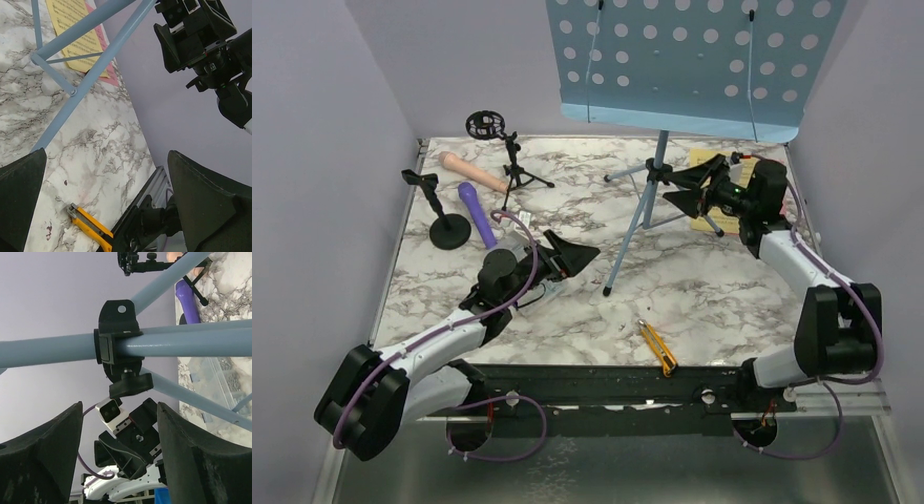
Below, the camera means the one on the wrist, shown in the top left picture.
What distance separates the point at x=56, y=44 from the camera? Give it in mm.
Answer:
About 304 millimetres
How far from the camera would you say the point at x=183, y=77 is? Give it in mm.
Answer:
About 726 millimetres
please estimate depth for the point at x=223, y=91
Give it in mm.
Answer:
About 359 millimetres
